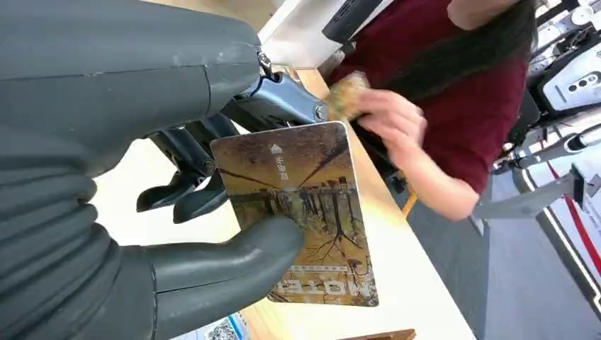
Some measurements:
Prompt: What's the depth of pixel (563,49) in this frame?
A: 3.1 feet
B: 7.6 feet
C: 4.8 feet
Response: C

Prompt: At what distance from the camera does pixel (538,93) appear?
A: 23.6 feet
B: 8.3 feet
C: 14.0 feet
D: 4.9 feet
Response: D

